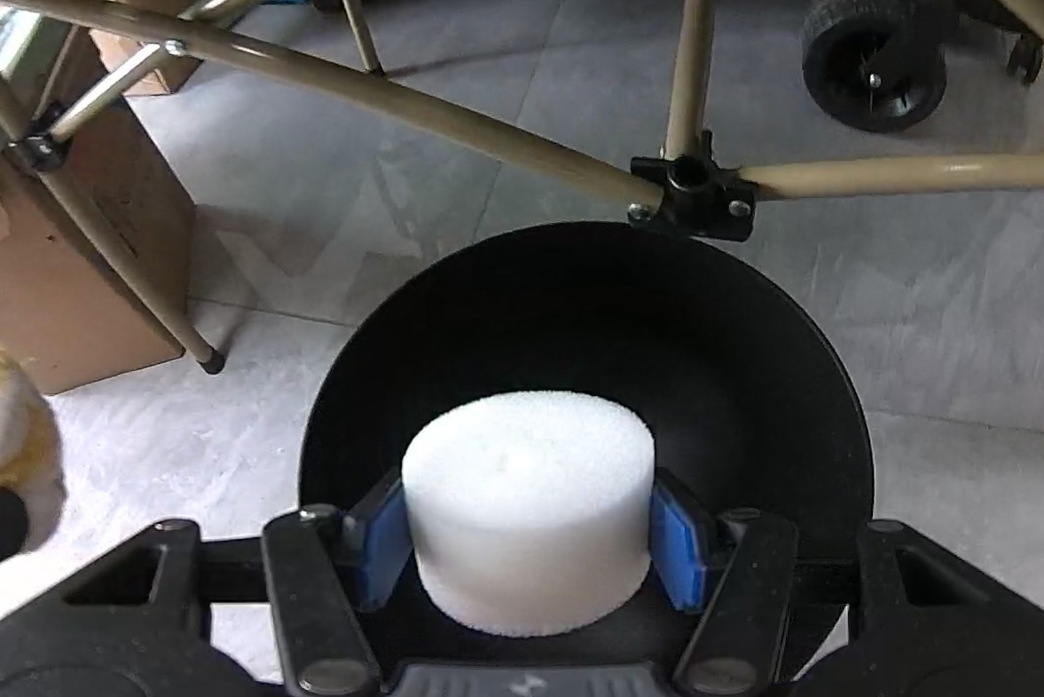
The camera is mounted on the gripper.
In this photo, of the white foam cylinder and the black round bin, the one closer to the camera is the white foam cylinder.
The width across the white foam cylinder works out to 4.5 centimetres.
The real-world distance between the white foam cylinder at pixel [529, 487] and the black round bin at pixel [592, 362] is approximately 22.1 centimetres.
